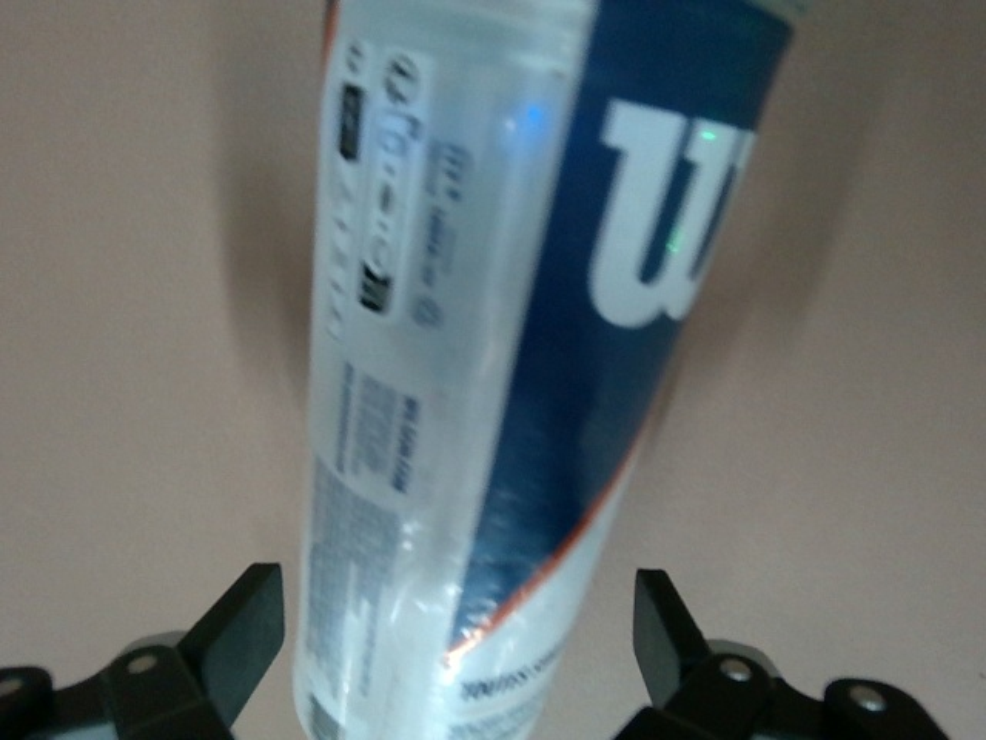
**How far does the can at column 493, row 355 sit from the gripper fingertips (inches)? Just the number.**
3.8

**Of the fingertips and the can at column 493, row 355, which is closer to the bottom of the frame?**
the fingertips

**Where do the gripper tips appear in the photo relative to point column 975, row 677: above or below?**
above

